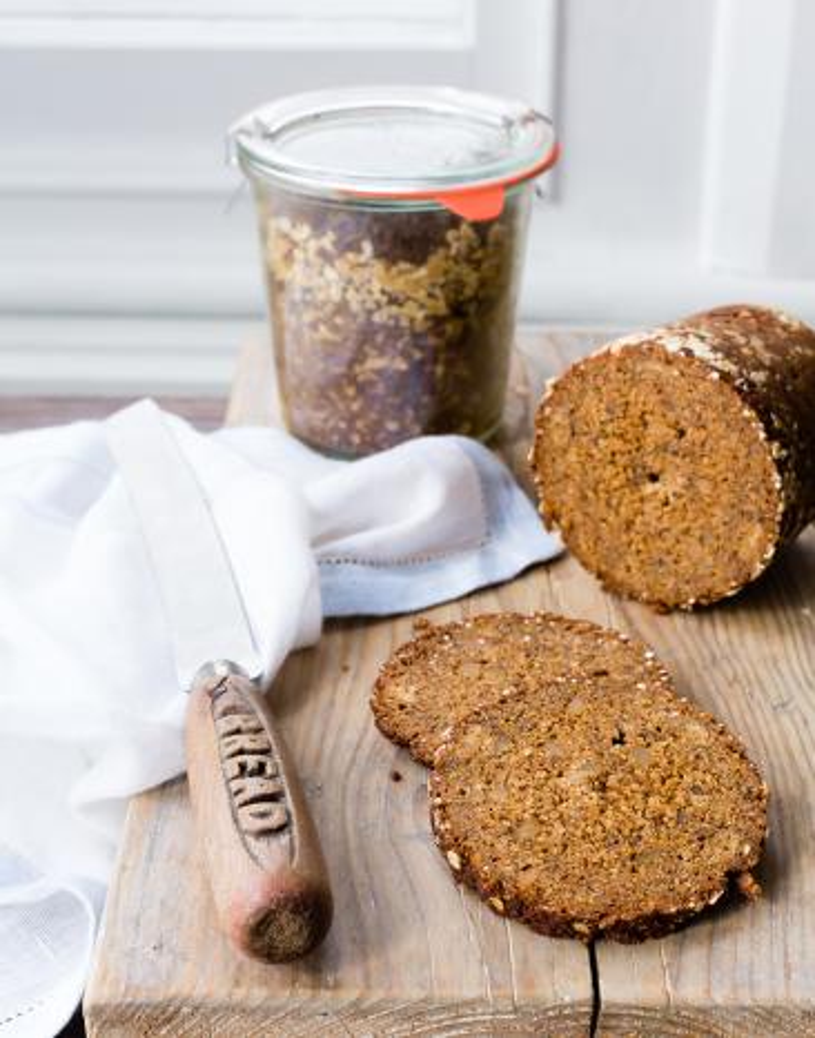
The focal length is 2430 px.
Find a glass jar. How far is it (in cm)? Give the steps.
Pixel: (393, 257)
Opposite edges: (379, 448), (406, 87)
Apparent size = √((406 − 379)² + (448 − 87)²) = 362 px
Physical size ≈ 12.7 cm
Depth = focal length × physical size ÷ apparent size = 2430 × 12.7 ÷ 362 = 85.3 cm
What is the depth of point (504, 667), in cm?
74.7
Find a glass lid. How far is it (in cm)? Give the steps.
Pixel: (395, 141)
Opposite edges: (230, 141), (555, 143)
Apparent size = √((555 − 230)² + (143 − 141)²) = 325 px
Physical size ≈ 11.4 cm
Depth = focal length × physical size ÷ apparent size = 2430 × 11.4 ÷ 325 = 85.2 cm
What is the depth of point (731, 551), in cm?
78.5
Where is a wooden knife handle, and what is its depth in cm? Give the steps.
Pixel: (254, 820)
Opposite edges: (212, 664), (288, 958)
Apparent size = √((288 − 212)² + (958 − 664)²) = 304 px
Physical size ≈ 8.2 cm
Depth = focal length × physical size ÷ apparent size = 2430 × 8.2 ÷ 304 = 65.5 cm
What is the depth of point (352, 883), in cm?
68.1
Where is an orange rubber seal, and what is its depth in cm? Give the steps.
Pixel: (475, 194)
Opposite edges: (348, 192), (560, 157)
Apparent size = √((560 − 348)² + (192 − 157)²) = 215 px
Physical size ≈ 7.2 cm
Depth = focal length × physical size ÷ apparent size = 2430 × 7.2 ÷ 215 = 81.4 cm
